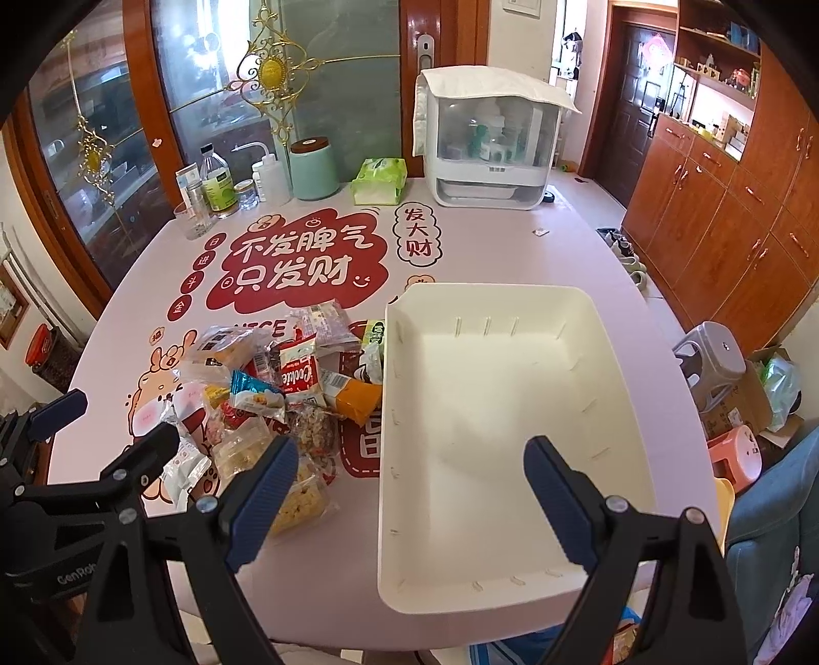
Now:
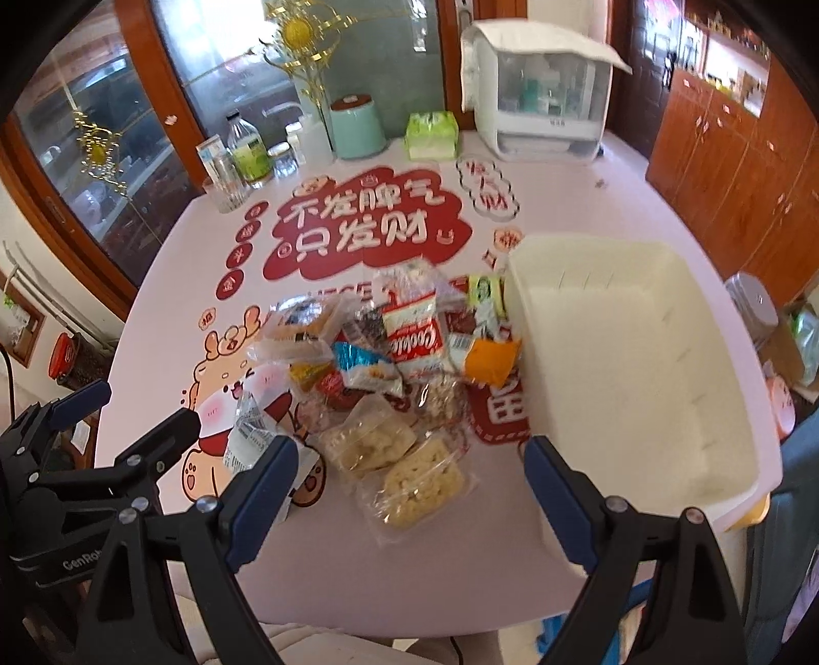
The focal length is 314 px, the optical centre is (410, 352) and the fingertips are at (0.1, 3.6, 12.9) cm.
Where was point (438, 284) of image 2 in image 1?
[333, 326]
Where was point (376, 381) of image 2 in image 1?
[260, 407]
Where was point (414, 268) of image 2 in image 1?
[317, 310]
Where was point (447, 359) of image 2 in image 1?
[320, 394]
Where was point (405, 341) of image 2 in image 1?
[292, 375]
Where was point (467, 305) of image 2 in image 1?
[359, 347]
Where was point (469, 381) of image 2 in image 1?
[340, 417]
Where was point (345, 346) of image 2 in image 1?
[239, 374]
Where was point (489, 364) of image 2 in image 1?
[353, 403]
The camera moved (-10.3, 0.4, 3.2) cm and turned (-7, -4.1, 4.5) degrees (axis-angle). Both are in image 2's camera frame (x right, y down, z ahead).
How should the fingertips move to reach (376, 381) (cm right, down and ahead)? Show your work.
In image 1: (260, 407)
Lens distortion: too large to triangulate
Depth by eye ≈ 28.4 cm
Right of the camera = (x - centre x) × depth / focal length = (376 - 410) × 28.4 / 314 = -3.1 cm
Down from the camera = (y - centre y) × depth / focal length = (381 - 352) × 28.4 / 314 = 2.6 cm
Offset = (right, down, depth) - fingertips = (-3.1, 2.6, 28.4) - (0.1, 3.6, 12.9) = (-3.2, -1.0, 15.5) cm
Would the fingertips close on that exact spot? no
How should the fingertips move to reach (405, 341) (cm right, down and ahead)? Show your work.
In image 1: (292, 375)
Lens distortion: too large to triangulate
Depth by eye ≈ 30.8 cm
Right of the camera = (x - centre x) × depth / focal length = (405 - 410) × 30.8 / 314 = -0.5 cm
Down from the camera = (y - centre y) × depth / focal length = (341 - 352) × 30.8 / 314 = -1.1 cm
Offset = (right, down, depth) - fingertips = (-0.5, -1.1, 30.8) - (0.1, 3.6, 12.9) = (-0.6, -4.7, 17.9) cm
Would the fingertips close on that exact spot? no
